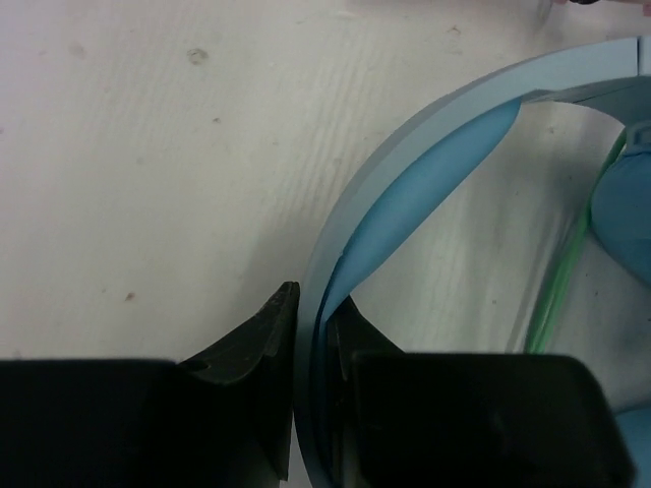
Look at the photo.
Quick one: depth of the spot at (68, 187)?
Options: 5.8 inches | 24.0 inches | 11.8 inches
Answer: 5.8 inches
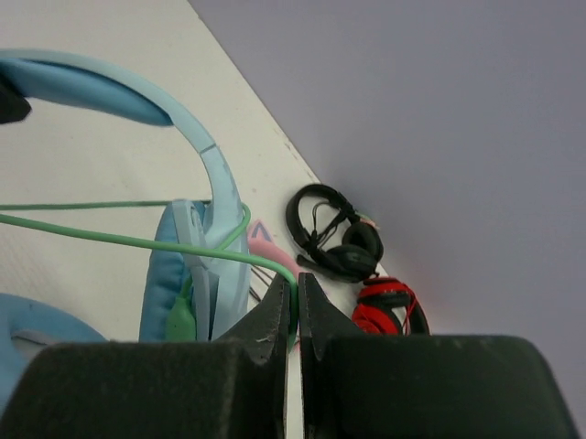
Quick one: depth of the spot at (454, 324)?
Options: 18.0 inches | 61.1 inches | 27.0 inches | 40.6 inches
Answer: 27.0 inches
